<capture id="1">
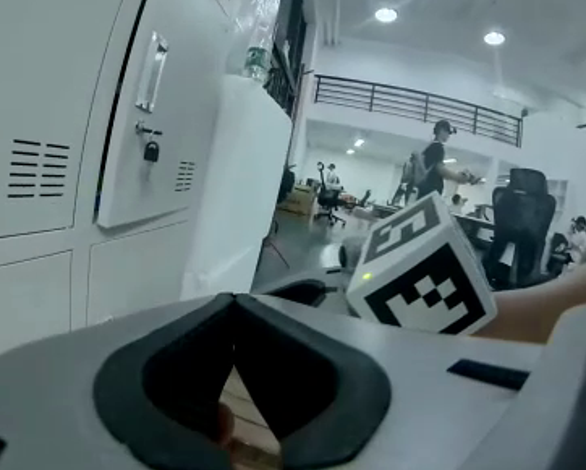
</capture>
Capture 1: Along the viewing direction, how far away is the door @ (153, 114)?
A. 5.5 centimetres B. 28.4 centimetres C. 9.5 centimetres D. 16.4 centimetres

B.

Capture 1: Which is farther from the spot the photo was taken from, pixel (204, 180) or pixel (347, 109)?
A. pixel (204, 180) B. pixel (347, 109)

B.

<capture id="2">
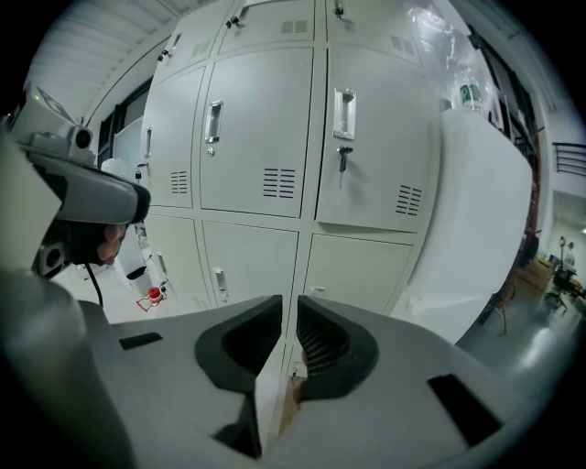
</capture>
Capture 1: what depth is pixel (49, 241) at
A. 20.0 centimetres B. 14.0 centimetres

A.

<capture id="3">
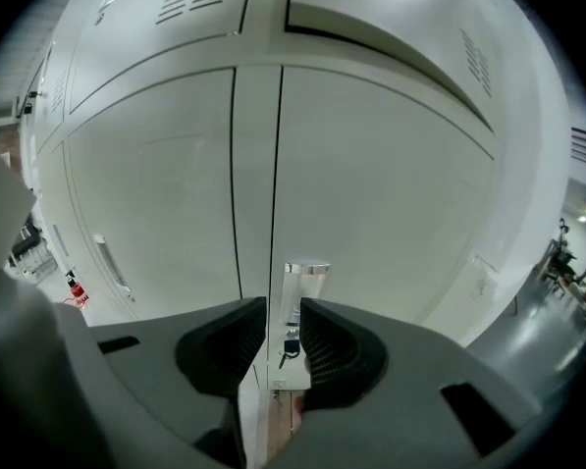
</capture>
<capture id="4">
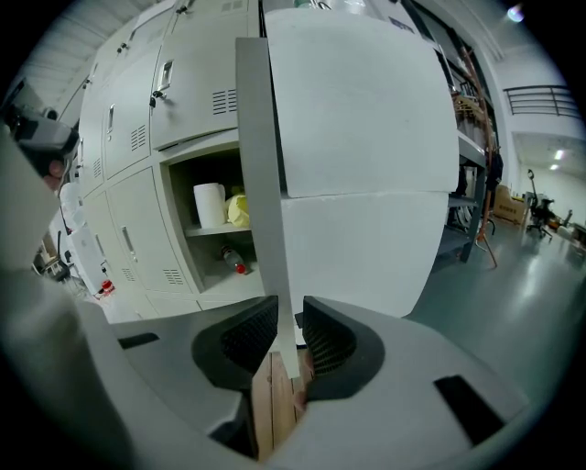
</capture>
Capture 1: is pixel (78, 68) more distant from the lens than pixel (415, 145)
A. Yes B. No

B.

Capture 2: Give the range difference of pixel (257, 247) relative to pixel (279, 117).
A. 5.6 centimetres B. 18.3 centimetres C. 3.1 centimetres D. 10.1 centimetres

D.

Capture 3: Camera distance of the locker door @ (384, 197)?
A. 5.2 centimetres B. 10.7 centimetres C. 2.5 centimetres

B.

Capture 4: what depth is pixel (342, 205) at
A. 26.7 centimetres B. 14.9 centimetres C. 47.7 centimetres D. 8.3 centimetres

A.

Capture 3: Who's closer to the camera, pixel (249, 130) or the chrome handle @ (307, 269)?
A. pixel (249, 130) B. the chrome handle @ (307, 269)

A.

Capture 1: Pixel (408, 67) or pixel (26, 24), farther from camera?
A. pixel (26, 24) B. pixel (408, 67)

B.

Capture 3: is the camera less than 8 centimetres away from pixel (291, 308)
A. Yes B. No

B.

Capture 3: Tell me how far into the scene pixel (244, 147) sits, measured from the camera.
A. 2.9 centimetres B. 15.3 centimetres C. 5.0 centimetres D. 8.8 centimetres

D.

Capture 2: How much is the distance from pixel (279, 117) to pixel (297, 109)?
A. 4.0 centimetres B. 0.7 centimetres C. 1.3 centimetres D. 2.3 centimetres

A.

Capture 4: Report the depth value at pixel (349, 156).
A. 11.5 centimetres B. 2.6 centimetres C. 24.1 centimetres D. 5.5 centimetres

C.

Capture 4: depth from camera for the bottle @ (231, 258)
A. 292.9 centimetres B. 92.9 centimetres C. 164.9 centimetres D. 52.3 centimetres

D.

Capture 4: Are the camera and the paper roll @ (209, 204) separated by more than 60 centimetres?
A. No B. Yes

A.

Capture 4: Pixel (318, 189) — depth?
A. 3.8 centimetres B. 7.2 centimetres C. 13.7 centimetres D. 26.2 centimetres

D.

